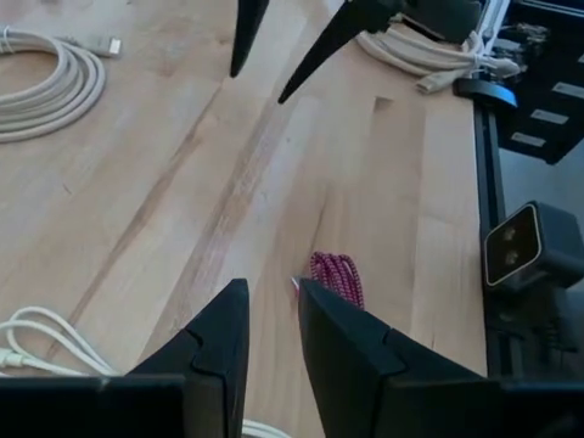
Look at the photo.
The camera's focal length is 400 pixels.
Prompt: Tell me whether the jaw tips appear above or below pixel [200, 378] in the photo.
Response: above

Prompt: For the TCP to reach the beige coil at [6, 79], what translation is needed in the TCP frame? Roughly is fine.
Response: left: 215mm / up: 57mm / forward: 274mm

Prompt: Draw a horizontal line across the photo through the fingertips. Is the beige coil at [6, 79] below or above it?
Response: above

